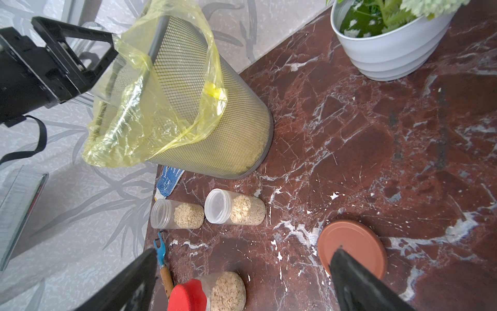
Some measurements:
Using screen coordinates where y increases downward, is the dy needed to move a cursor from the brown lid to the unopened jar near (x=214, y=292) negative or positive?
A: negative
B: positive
B
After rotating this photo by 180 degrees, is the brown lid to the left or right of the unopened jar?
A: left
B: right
A
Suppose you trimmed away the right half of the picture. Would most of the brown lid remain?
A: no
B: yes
A
